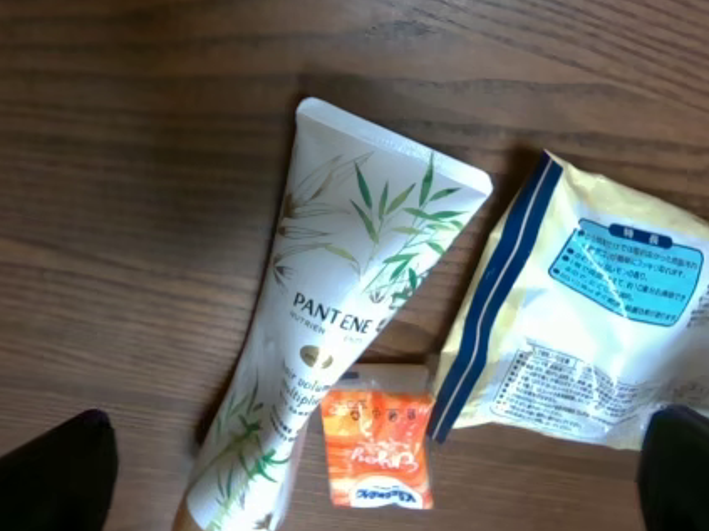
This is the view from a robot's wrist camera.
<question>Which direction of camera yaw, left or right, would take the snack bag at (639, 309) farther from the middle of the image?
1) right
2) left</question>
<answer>2) left</answer>
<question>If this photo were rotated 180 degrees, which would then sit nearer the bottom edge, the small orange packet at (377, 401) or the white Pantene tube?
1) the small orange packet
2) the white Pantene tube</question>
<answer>2) the white Pantene tube</answer>
